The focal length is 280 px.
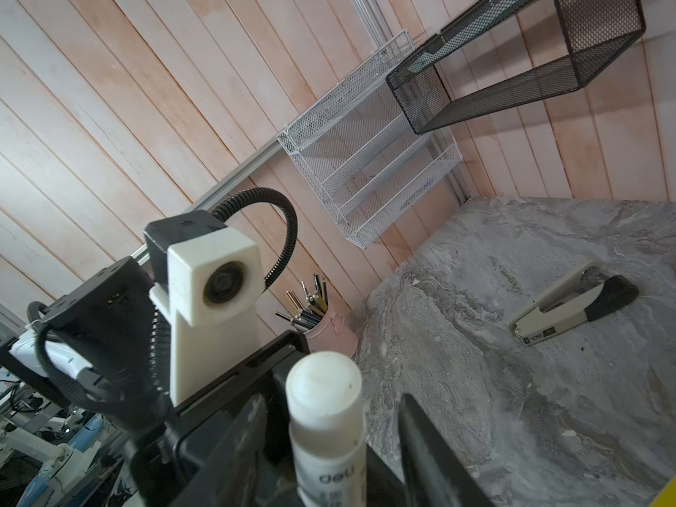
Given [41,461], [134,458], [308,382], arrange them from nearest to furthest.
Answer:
[308,382] < [134,458] < [41,461]

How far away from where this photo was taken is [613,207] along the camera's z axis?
1.636 ft

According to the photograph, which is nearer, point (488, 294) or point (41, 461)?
point (488, 294)

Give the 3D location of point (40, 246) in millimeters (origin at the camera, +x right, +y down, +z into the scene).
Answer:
(-638, -15, 587)

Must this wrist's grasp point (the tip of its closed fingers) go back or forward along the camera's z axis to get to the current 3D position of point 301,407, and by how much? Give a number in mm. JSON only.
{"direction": "back", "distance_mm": 18}

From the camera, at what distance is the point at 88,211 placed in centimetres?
60.1

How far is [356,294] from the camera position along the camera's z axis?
0.826 metres

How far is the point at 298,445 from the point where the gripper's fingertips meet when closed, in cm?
1.5

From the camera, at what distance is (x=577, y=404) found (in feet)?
1.100

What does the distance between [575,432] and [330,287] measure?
56.5 centimetres

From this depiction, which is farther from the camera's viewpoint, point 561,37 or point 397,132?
point 397,132

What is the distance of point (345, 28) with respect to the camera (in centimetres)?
68.6

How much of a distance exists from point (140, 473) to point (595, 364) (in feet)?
1.505

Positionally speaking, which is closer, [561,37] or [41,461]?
[561,37]

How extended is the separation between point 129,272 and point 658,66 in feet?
2.097

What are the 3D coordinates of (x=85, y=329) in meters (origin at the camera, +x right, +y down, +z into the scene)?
(-0.143, 0.040, 0.157)

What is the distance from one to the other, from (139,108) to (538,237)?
0.855 m

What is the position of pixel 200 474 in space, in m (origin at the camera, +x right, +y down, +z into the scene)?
(-0.031, 0.046, 0.063)

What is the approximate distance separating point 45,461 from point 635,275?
1.652 metres

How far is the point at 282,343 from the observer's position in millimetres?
178

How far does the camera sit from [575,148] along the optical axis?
1.732ft

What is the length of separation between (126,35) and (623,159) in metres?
0.950

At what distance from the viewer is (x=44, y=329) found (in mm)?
154

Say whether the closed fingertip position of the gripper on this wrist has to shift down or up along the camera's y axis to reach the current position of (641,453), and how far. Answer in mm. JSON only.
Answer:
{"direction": "down", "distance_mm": 128}

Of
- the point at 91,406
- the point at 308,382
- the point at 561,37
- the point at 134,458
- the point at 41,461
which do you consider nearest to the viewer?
the point at 308,382

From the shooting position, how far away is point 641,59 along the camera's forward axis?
392 mm

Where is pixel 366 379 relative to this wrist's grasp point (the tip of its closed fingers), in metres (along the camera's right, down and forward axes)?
(0.057, 0.178, 0.458)
